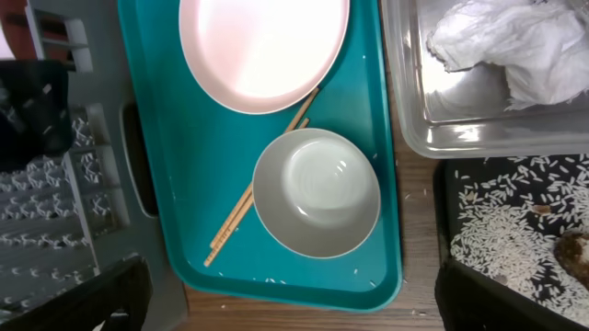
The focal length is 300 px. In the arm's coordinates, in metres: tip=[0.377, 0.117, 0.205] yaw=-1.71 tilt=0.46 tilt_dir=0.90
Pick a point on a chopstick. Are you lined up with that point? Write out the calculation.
Chopstick: at (224, 233)
Where the gripper would land: (372, 168)
Error right in the image: about -0.183 m
Error up in the image: about -0.108 m
Image right, in the arm's axes = (cos(yaw), sin(yaw)) = (cos(-1.71), sin(-1.71)) = (-0.139, -0.990)
Image up, in the arm's axes = (-sin(yaw), cos(yaw)) = (0.990, -0.139)
Move = error right * image right + error up * image up = -0.183 * (-0.139, -0.990) + (-0.108) * (0.990, -0.139) = (-0.081, 0.196) m
New position = tip + move = (0.377, 0.117) + (-0.081, 0.196) = (0.296, 0.313) m
Length of the move = sqrt((-0.081)^2 + 0.196^2) = 0.212 m
Lined up (within 0.02 m)? 0.212 >= 0.02, so no
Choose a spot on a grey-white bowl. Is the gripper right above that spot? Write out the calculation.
Grey-white bowl: at (316, 182)
Where the gripper would land: (372, 168)
Error right in the image: about -0.061 m
Error up in the image: about -0.027 m
Image right, in the arm's axes = (cos(yaw), sin(yaw)) = (cos(-1.71), sin(-1.71)) = (-0.139, -0.990)
Image up, in the arm's axes = (-sin(yaw), cos(yaw)) = (0.990, -0.139)
Move = error right * image right + error up * image up = -0.061 * (-0.139, -0.990) + (-0.027) * (0.990, -0.139) = (-0.018, 0.064) m
New position = tip + move = (0.377, 0.117) + (-0.018, 0.064) = (0.359, 0.181) m
Length of the move = sqrt((-0.018)^2 + 0.064^2) = 0.066 m
Lined up (within 0.02 m)? 0.066 >= 0.02, so no
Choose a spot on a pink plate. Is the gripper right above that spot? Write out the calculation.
Pink plate: at (262, 44)
Where the gripper would land: (372, 168)
Error right in the image: about -0.124 m
Error up in the image: about 0.113 m
Image right, in the arm's axes = (cos(yaw), sin(yaw)) = (cos(-1.71), sin(-1.71)) = (-0.139, -0.990)
Image up, in the arm's axes = (-sin(yaw), cos(yaw)) = (0.990, -0.139)
Move = error right * image right + error up * image up = -0.124 * (-0.139, -0.990) + 0.113 * (0.990, -0.139) = (0.129, 0.107) m
New position = tip + move = (0.377, 0.117) + (0.129, 0.107) = (0.506, 0.224) m
Length of the move = sqrt(0.129^2 + 0.107^2) = 0.168 m
Lined up (within 0.02 m)? 0.168 >= 0.02, so no
